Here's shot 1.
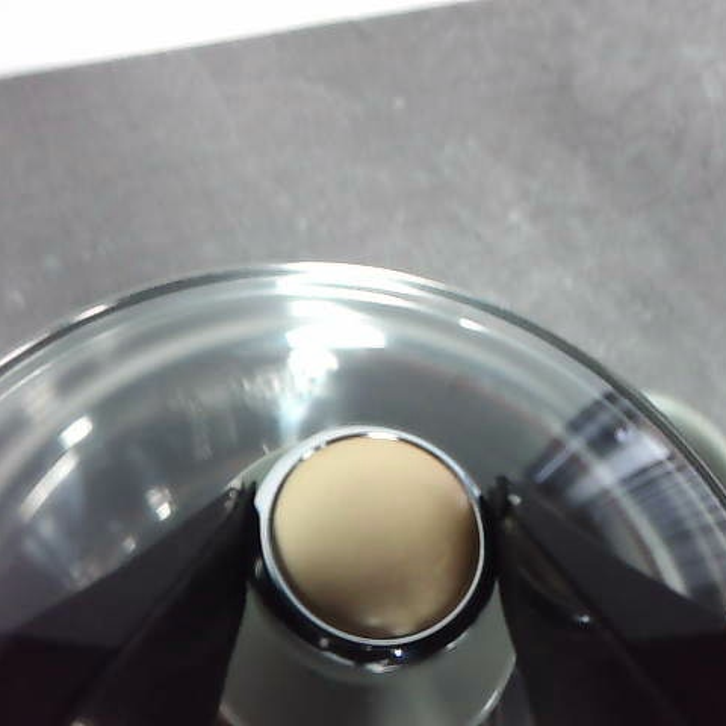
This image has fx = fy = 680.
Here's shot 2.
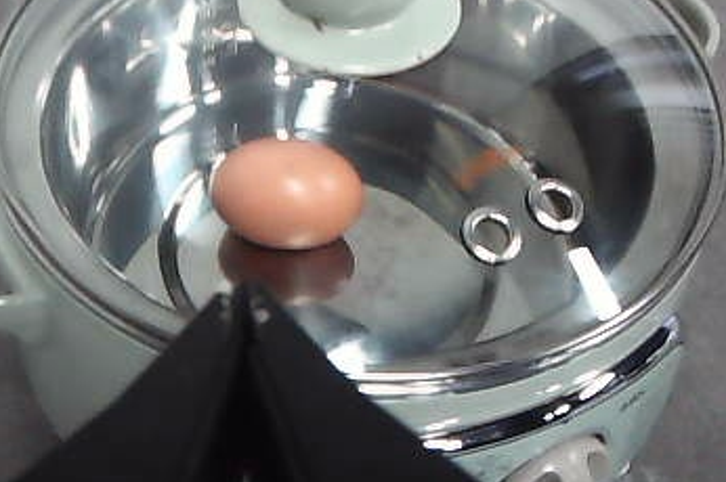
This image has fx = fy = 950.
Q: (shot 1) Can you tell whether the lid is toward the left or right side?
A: left
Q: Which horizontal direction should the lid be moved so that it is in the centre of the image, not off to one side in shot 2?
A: left
